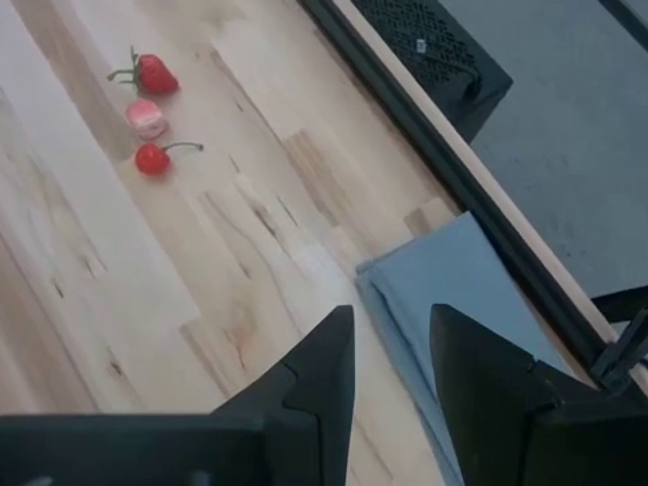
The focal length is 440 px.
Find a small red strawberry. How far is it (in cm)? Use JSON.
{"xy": [153, 78], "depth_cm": 36.9}
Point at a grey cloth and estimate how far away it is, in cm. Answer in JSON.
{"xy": [444, 269], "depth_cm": 34.8}
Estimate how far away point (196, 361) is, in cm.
33.3
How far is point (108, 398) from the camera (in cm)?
32.0
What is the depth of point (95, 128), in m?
0.374
